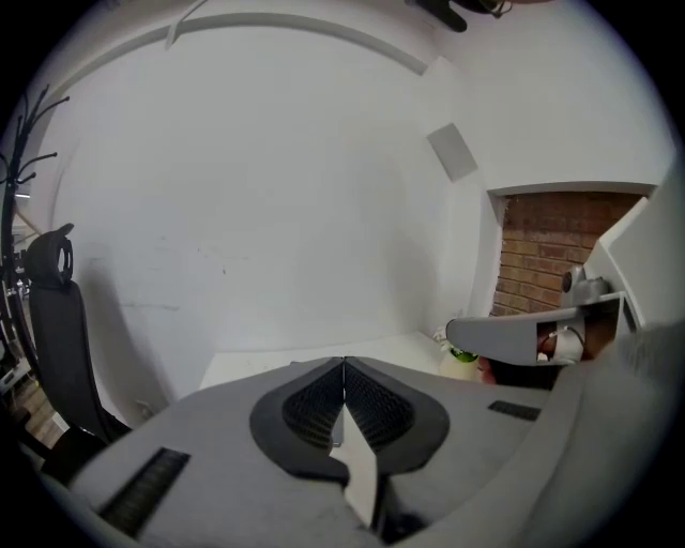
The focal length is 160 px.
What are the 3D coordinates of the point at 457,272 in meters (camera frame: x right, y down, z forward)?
(0.498, -0.008, 0.633)

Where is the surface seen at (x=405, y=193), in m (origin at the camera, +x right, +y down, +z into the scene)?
(0.228, -0.310, 0.559)

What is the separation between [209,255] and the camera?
37.5 cm

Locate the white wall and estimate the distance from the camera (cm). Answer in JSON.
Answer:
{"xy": [268, 213], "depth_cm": 41.6}

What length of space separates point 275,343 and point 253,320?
0.343 feet

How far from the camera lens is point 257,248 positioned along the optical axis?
42.2cm

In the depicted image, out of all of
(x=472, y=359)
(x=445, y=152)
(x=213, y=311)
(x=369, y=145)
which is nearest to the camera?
(x=472, y=359)

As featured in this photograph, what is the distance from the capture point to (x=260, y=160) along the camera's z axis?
379 mm

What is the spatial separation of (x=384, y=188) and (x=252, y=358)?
28.07 inches

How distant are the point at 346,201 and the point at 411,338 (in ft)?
1.94

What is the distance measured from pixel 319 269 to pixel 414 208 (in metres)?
0.44

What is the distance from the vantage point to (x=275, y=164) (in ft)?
1.30

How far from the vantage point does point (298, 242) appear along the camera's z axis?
459mm

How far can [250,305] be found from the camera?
1.433 ft

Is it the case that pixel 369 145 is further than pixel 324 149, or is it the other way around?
pixel 369 145

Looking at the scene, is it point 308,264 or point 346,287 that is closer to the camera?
point 308,264

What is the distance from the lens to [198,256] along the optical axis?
0.36 metres

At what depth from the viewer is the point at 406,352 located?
53.0 cm
